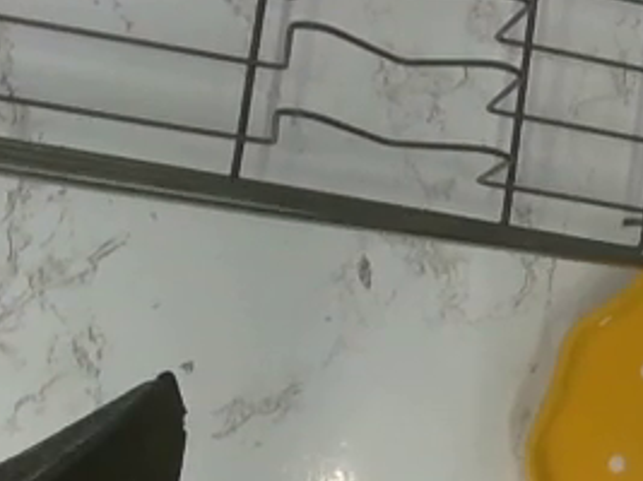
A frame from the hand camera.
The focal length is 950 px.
Quick sanity check: the spot at <410, 448> more than 200mm out from the camera? Answer yes or no. Yes.
how far away is the spot at <71, 97> from the camera in this shot
In mm, please. 396
distance camera the spot at <403, 87>
In mm, please. 404
